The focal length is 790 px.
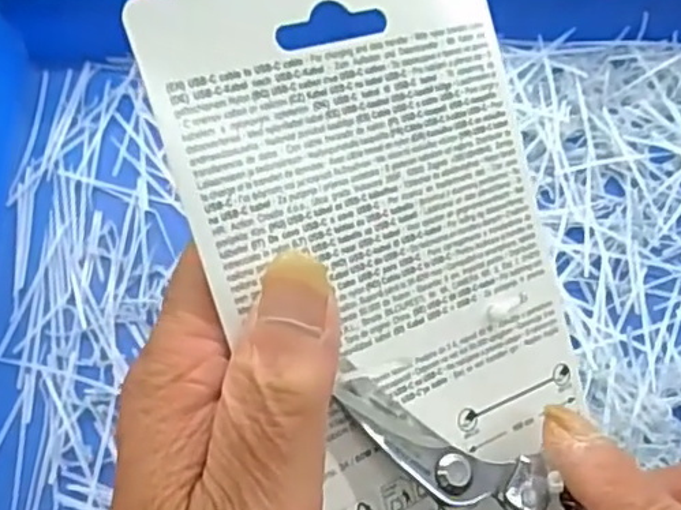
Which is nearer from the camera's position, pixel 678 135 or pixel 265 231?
pixel 265 231

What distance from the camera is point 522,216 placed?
0.225 m

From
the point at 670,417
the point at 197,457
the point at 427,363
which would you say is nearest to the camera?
the point at 197,457

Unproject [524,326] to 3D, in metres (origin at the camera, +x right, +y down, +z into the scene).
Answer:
(0.053, 0.021, 0.224)

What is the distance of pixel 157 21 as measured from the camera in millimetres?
178

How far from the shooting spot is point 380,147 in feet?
0.669

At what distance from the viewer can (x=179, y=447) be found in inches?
6.62

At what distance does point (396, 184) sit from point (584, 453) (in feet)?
0.277

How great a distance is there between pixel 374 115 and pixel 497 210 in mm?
45

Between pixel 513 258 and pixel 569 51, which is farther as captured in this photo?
pixel 569 51

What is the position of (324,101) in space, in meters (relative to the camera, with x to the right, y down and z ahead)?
(-0.004, -0.037, 0.197)

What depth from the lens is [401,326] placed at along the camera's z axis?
0.675 feet

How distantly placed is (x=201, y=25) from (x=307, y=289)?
63 mm

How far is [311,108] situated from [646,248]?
0.676 ft

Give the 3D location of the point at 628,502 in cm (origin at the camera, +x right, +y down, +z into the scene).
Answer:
(7.0, 6.0, 18.3)

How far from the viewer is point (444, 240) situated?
0.698 feet

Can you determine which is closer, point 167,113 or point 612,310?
point 167,113

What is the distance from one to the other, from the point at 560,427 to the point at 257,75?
0.384 feet

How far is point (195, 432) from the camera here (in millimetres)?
171

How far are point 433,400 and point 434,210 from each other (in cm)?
5.1

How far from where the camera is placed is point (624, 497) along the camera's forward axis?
185mm

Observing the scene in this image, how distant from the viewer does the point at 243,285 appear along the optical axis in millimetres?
185

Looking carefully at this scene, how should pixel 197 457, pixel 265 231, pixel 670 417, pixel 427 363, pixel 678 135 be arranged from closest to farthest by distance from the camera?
pixel 197 457 < pixel 265 231 < pixel 427 363 < pixel 670 417 < pixel 678 135
